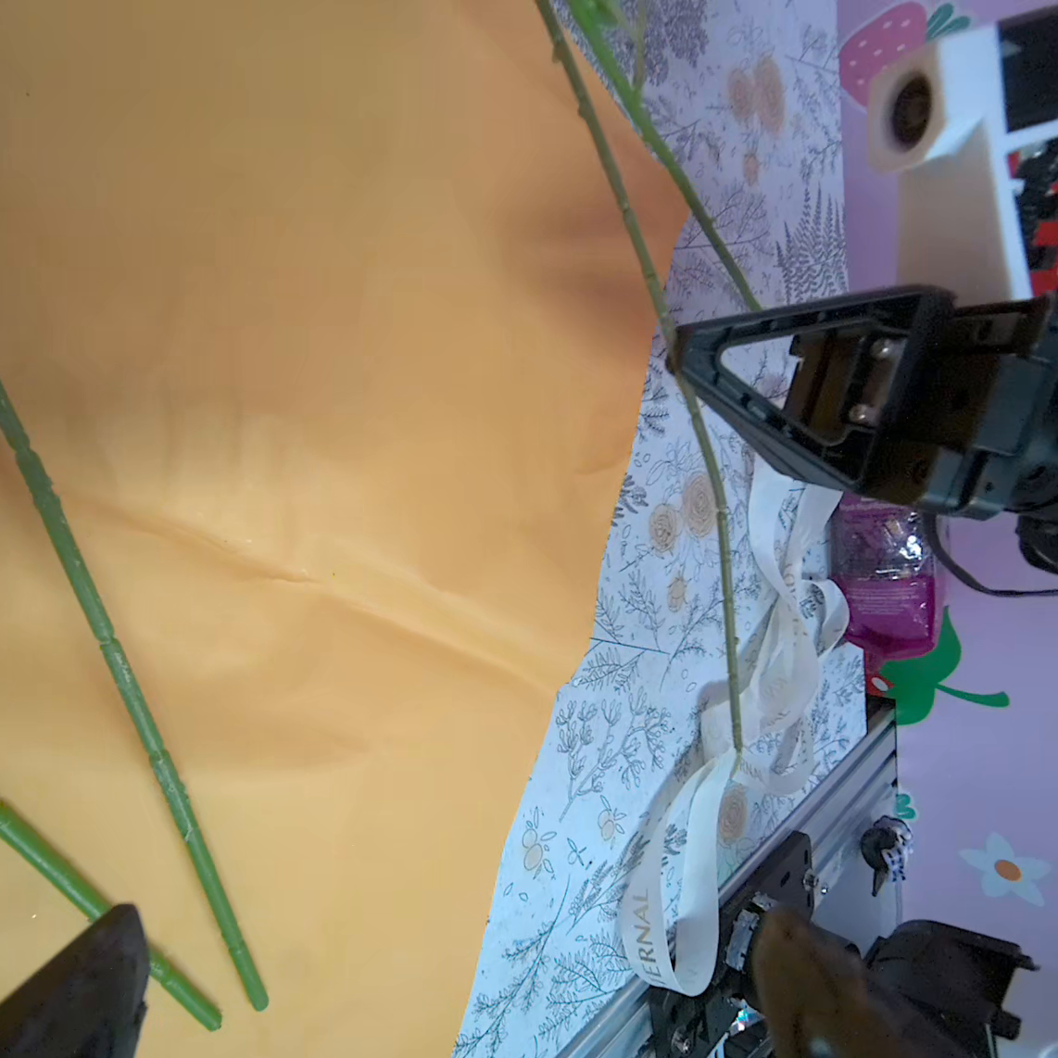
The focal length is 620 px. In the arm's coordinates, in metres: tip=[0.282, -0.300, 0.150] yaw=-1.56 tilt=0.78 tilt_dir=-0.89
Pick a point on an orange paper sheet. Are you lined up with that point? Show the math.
Orange paper sheet: pixel (281, 225)
Spot straight below the gripper: (189, 743)
Offset right in the image ≈ 0.029 m
Offset up in the image ≈ 0.164 m
Image right, in the arm's axes = (cos(yaw), sin(yaw)) = (cos(-1.56), sin(-1.56)) = (0.011, -1.000)
Image up, in the arm's axes = (-sin(yaw), cos(yaw)) = (1.000, 0.011)
Move = offset right × image right + offset up × image up = 0.029 × (0.011, -1.000) + 0.164 × (1.000, 0.011) = (0.164, -0.027) m
Target = tip + move = (0.282, -0.300) + (0.164, -0.027) = (0.446, -0.327) m
Distance to move = √(0.164² + (-0.027)²) = 0.166 m
Lined up (within 0.02 m)? 0.166 ≥ 0.02, so no
